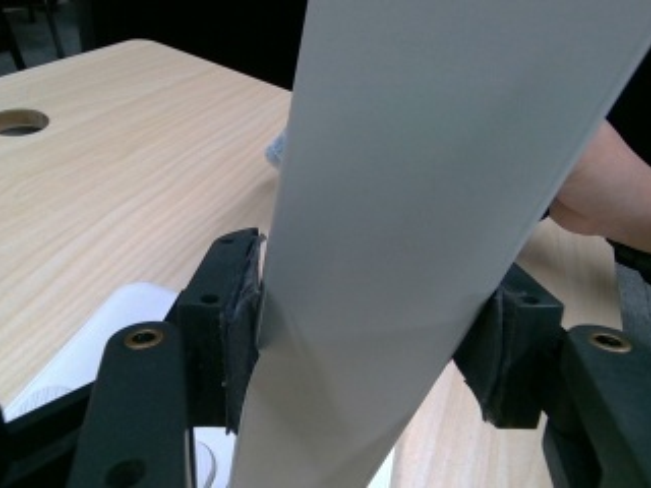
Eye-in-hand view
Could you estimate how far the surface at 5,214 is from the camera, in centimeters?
29.3
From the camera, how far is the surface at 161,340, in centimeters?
6.9
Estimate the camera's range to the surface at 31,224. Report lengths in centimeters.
29.1
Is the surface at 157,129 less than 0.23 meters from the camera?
no
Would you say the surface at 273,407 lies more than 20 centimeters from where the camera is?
no
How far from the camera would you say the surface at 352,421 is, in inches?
4.0
